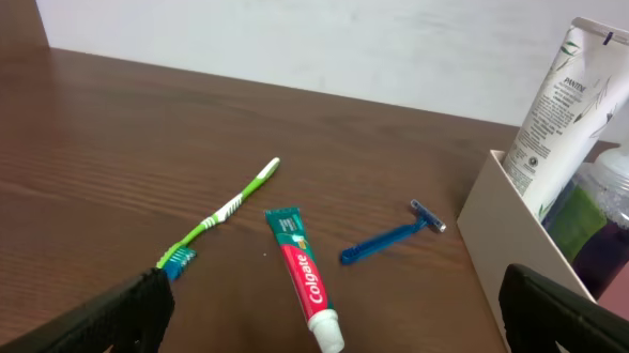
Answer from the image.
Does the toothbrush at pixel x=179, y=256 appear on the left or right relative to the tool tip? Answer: left
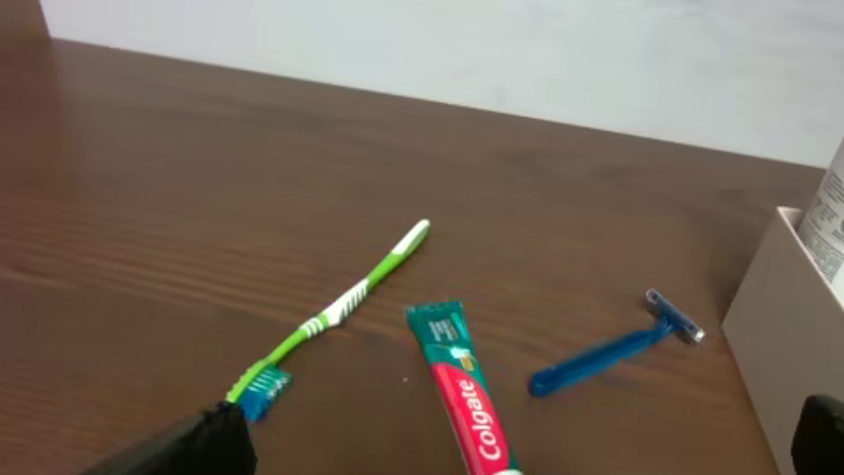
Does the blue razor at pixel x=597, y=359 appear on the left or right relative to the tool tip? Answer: right
